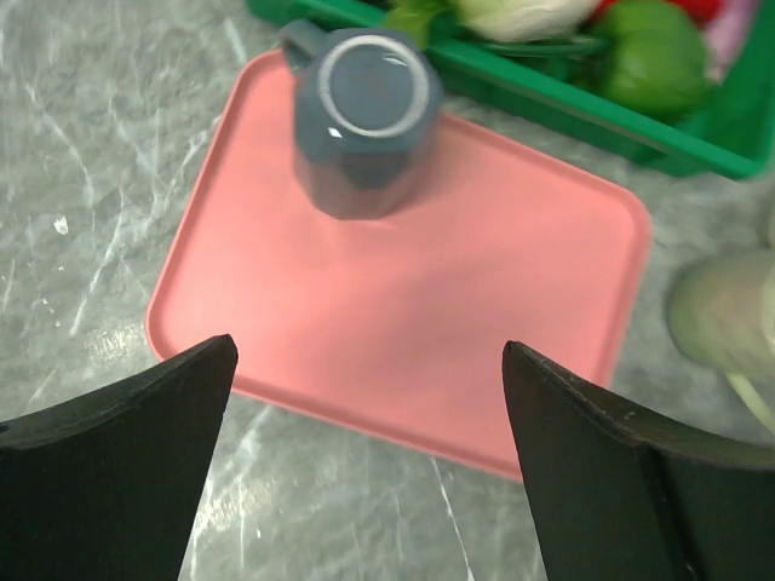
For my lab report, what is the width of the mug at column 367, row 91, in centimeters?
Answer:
Around 6.9 cm
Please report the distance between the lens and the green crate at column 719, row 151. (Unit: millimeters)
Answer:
Around 297 mm
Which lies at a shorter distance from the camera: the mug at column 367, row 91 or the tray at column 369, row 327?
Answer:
The mug
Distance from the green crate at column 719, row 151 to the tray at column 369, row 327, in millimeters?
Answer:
Around 251 mm
